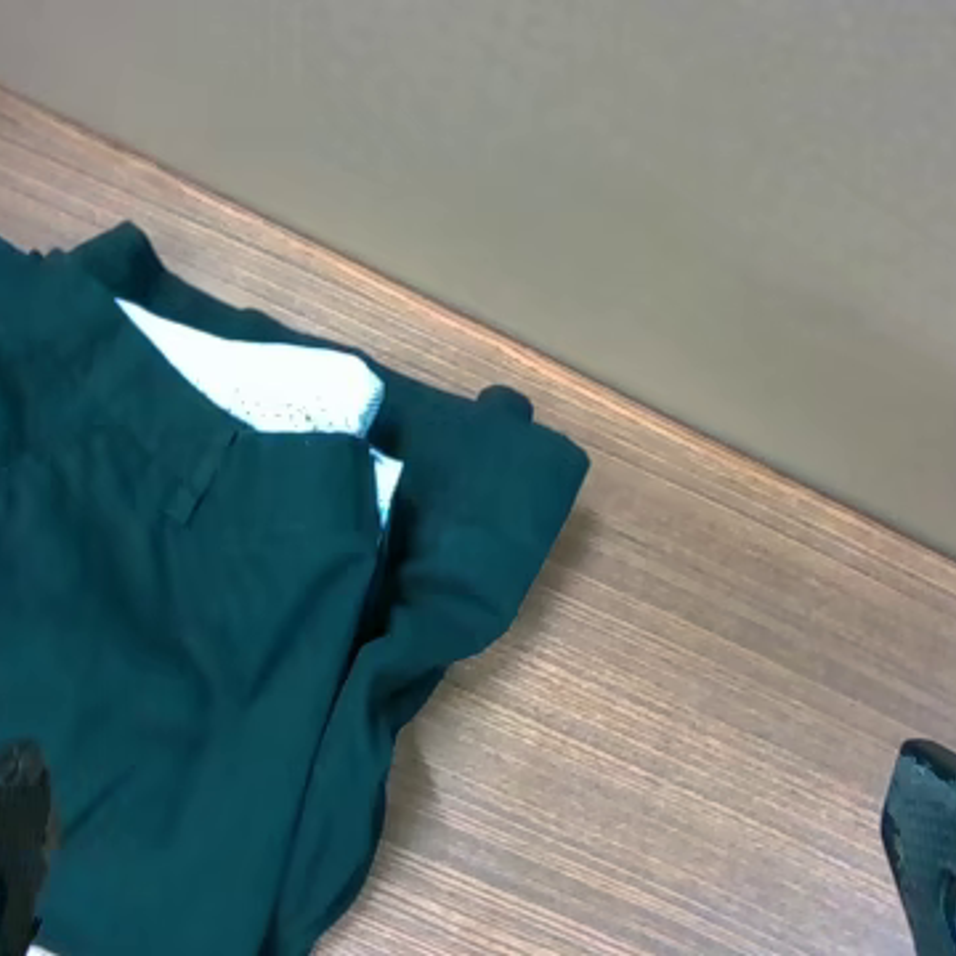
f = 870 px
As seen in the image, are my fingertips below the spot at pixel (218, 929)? No.
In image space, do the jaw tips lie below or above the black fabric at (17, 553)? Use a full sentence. The jaw tips appear below the black fabric at (17, 553) in the picture.
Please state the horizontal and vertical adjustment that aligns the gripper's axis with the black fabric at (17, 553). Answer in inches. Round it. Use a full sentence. To center the black fabric at (17, 553) on the tool axis, the gripper moves 7 inches left and 4 inches down.
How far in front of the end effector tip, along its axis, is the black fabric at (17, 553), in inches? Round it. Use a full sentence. Counting only the direction the gripper points, the black fabric at (17, 553) is ahead of the jaw tips by 8 inches.
